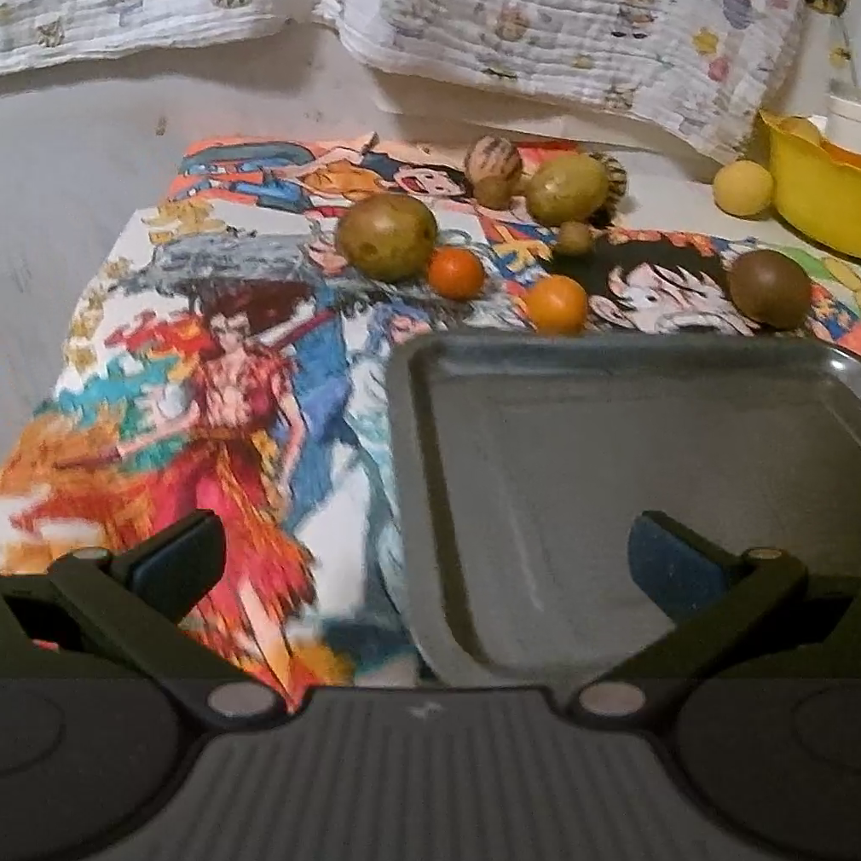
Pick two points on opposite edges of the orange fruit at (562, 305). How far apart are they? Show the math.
True size ≈ 3.6 cm
Endpoints: (523, 305), (587, 305)
Size in the image = 587 - 523 = 64 px
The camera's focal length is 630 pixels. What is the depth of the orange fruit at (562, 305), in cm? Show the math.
Distance = focal length × true size / size in the image = 630 × 3.6 / 64 = 35.4 cm
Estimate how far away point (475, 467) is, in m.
0.264
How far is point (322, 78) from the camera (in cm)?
53.5
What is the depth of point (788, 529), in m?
0.244
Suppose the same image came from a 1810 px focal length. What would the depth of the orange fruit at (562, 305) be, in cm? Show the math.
Distance = focal length × true size / size in the image = 1810 × 3.6 / 64 = 101.8 cm
